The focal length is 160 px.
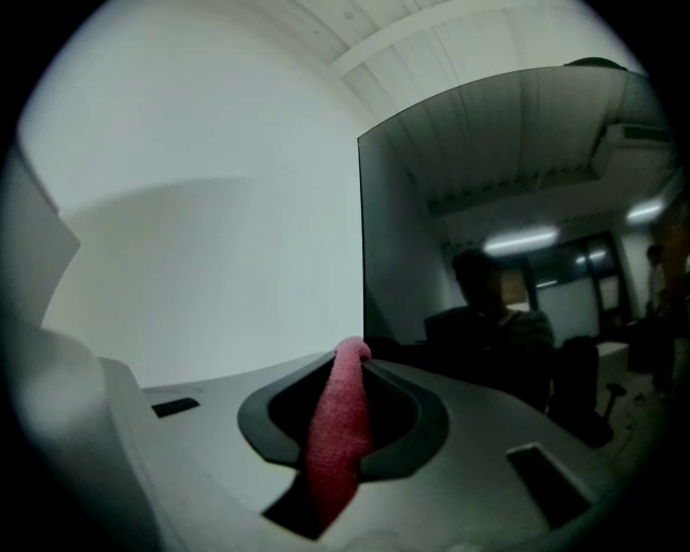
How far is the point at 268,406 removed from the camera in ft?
0.17

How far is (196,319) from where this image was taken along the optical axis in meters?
0.13

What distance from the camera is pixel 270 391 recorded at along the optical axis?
0.189 feet
